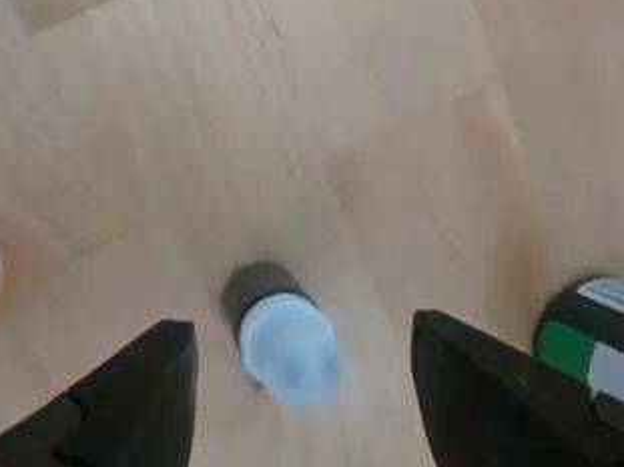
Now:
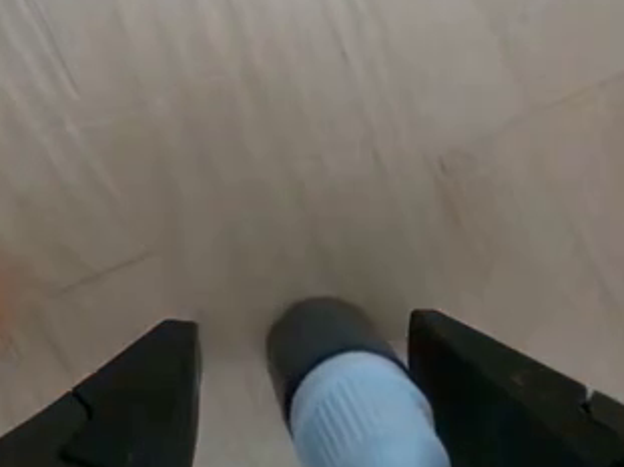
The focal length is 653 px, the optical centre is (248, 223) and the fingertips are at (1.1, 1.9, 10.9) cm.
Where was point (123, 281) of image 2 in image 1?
[108, 253]
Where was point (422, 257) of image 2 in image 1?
[324, 231]
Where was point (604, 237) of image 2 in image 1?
[451, 212]
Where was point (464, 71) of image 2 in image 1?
[346, 96]
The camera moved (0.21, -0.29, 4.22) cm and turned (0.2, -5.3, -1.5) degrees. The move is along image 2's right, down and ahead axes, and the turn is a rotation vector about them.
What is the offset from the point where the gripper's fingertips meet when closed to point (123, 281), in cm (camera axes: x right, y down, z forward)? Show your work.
Same point in image 1: (108, 253)
Lens distortion: small
Corrected for the turn = (108, 253) rotated by (-0.2, 5.3, 1.5) degrees = (169, 252)
Disparity in x = 169 - 123 = 46 px
Pixels from centre = 169 - 248 = -79 px
Depth = (focal length * move right - pixels from centre * move ahead) / disparity = (653 * 0.21 - (-79) * 4.22) / 46 = (137.13 - (-333.38)) / 46 = 470.51 / 46 = 10.2 cm
Right of the camera = (x - centre x) * depth / focal length = (123 - 248) * 10.2 / 653 = -2.0 cm
Down from the camera = (y - centre y) * depth / focal length = (281 - 223) * 10.2 / 653 = 0.9 cm
From the fingertips = (right, down, depth) - fingertips = (-2.0, 0.9, 10.2) - (1.1, 1.9, 10.9) = (-3.1, -1.0, -0.7) cm
Between the fingers? maybe
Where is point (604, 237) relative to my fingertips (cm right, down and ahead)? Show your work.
Same point in image 1: (451, 212)
Lens distortion: small
Corrected for the turn = (451, 212) rotated by (-0.2, 5.3, 1.5) degrees = (520, 220)
Disparity in x = 520 - 604 = -84 px
Pixels from centre = 520 - 248 = 272 px
Depth = (focal length * move right - pixels from centre * move ahead) / disparity = (653 * 0.21 - 272 * 4.22) / (-84) = (137.13 - 1147.84) / (-84) = -1010.71 / (-84) = 12.0 cm
Right of the camera = (x - centre x) * depth / focal length = (604 - 248) * 12.0 / 653 = 6.5 cm
Down from the camera = (y - centre y) * depth / focal length = (237 - 223) * 12.0 / 653 = 0.3 cm
From the fingertips = (right, down, depth) - fingertips = (6.5, 0.3, 12.0) - (1.1, 1.9, 10.9) = (5.4, -1.6, 1.1) cm
Between the fingers? no
